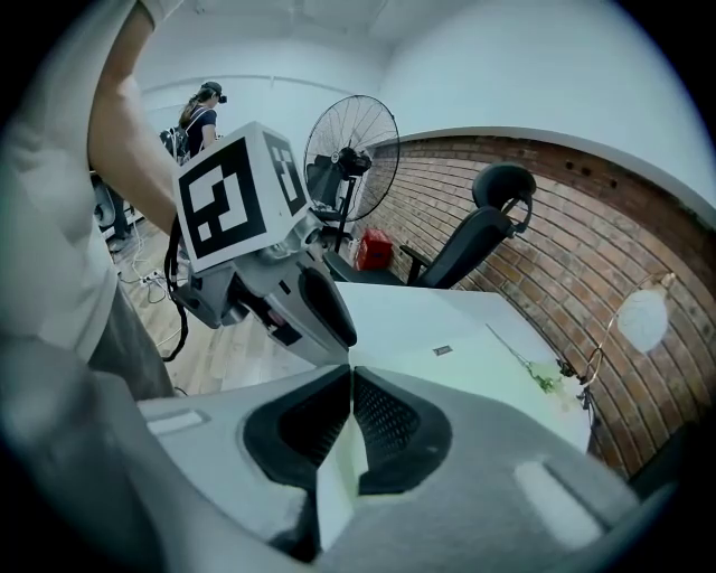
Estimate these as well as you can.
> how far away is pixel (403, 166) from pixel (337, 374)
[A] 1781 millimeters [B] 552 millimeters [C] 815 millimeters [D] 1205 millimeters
[A]
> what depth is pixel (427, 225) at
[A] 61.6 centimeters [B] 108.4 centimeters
[B]
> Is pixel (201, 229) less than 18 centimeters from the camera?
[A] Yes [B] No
[A]
